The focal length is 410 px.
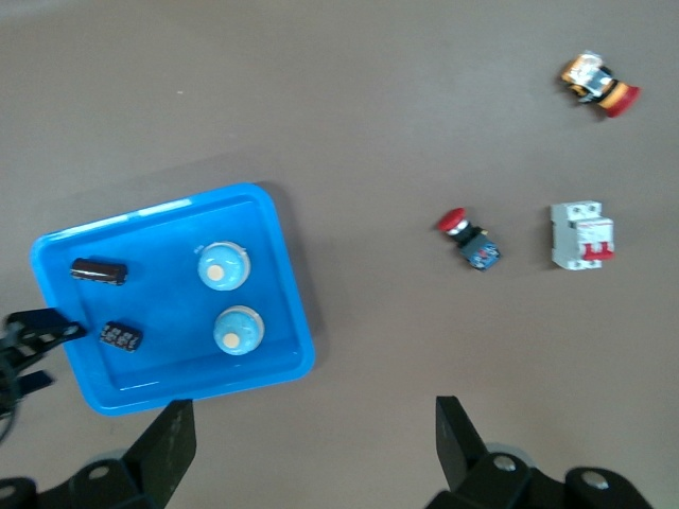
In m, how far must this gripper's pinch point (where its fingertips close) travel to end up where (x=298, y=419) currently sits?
0.463

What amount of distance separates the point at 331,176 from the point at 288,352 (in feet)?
0.799

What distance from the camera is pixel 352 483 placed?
607mm

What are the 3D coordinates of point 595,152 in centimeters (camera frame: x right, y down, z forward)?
(30.7, -12.6, 49.2)

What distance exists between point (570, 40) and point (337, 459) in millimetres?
624

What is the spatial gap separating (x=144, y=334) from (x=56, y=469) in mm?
286

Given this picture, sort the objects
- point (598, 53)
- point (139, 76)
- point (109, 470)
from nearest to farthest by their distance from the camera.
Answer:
point (109, 470) → point (598, 53) → point (139, 76)

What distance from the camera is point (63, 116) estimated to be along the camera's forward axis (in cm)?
51.8

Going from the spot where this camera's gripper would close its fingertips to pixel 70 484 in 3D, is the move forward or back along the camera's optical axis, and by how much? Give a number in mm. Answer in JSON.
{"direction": "back", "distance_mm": 63}

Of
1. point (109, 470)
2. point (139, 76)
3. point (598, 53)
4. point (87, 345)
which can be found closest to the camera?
point (109, 470)

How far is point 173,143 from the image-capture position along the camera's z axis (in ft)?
1.698

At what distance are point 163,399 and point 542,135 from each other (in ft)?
1.979

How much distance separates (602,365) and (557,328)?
3.27 inches

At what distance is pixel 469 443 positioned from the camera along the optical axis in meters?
0.116

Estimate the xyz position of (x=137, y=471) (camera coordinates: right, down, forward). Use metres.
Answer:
(-0.056, 0.059, 0.112)

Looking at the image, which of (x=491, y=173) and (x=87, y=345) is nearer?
(x=491, y=173)

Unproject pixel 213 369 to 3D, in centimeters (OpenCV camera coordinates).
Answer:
(-18.0, 15.9, 57.4)

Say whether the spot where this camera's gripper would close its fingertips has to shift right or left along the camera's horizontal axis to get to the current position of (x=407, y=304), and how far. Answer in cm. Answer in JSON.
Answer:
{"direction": "right", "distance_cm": 9.8}

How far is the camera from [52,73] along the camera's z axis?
508 mm

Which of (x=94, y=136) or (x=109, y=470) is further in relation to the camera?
(x=94, y=136)

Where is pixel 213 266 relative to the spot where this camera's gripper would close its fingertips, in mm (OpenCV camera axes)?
(-146, -47, 340)

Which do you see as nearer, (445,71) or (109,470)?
(109,470)

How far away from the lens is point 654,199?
0.500 m

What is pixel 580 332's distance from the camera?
540 millimetres

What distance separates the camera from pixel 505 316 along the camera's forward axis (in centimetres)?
54.1

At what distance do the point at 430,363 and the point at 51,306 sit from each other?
1.683 ft

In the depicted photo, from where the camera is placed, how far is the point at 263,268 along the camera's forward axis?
1.779ft
